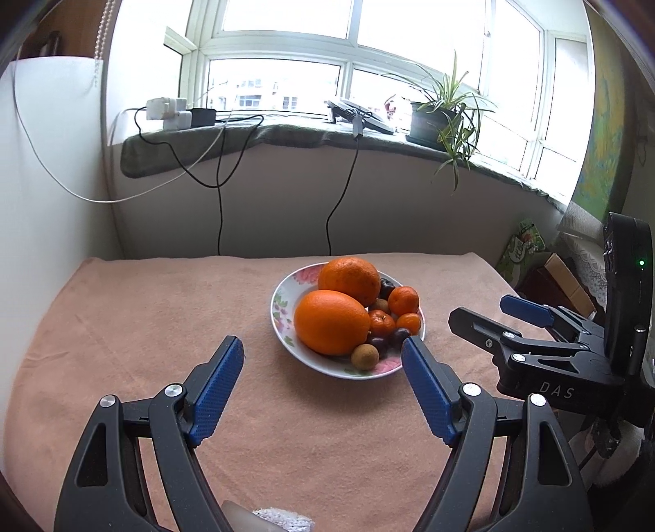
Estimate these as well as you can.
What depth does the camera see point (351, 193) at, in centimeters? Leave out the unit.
51.2

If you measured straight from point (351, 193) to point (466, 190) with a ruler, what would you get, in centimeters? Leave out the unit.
33.6

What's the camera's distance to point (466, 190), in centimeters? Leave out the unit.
57.1

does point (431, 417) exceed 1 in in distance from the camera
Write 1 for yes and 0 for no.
1

